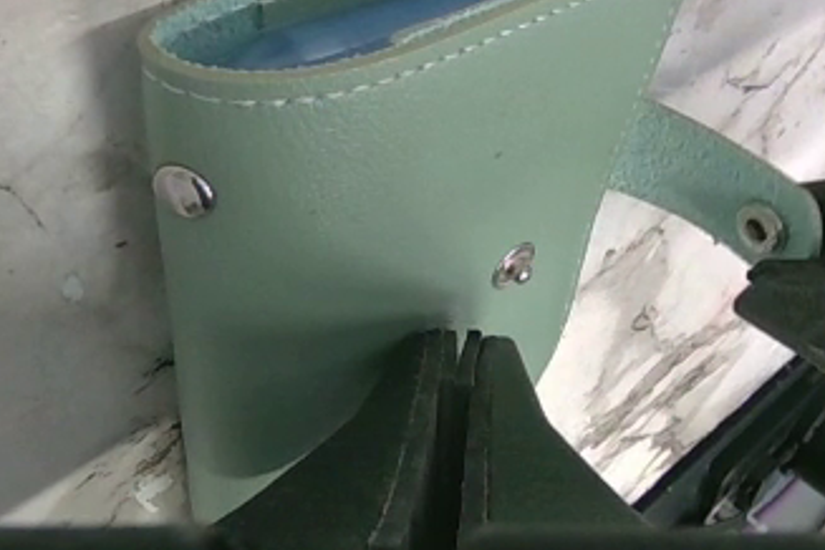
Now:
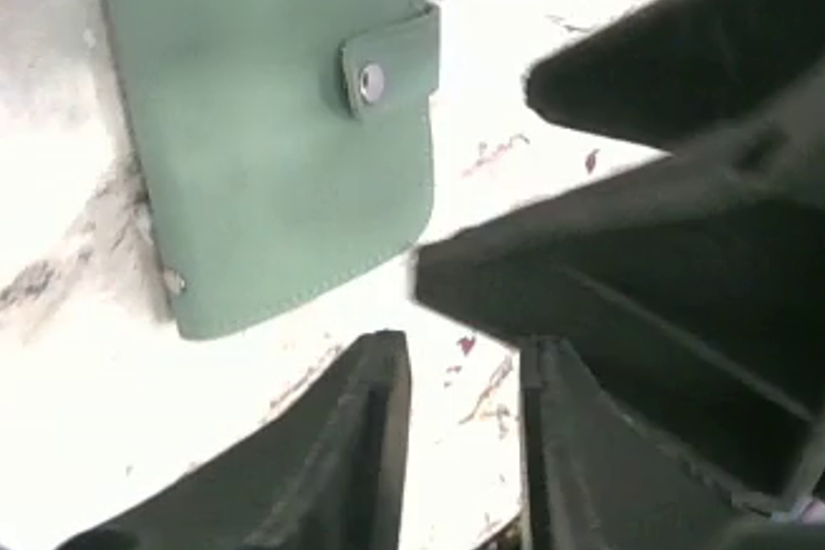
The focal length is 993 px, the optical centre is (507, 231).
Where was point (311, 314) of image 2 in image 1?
hidden
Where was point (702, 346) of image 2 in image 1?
moved
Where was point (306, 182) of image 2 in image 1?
hidden
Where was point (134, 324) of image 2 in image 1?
out of view
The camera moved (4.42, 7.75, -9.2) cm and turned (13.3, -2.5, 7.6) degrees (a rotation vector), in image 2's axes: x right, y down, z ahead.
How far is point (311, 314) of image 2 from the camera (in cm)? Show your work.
Same point in image 1: hidden, so can't triangulate
Depth ≈ 27.2 cm
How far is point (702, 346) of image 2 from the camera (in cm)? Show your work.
Same point in image 1: it moved, so can't triangulate
Depth ≈ 16.7 cm
